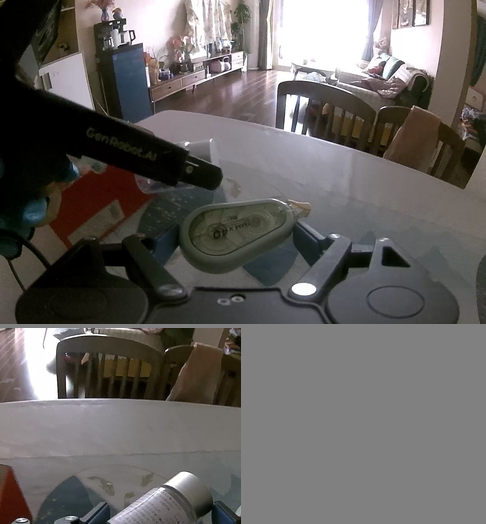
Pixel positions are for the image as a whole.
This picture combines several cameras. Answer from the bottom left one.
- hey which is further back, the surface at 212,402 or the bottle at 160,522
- The surface at 212,402
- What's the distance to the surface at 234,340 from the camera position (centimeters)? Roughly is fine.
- Approximately 294 centimeters
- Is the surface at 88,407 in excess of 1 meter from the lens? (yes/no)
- No
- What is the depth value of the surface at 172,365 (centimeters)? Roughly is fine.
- Approximately 96 centimeters
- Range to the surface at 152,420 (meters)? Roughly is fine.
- Approximately 0.48 meters
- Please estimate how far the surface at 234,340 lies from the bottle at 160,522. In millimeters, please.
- Approximately 3559 millimeters
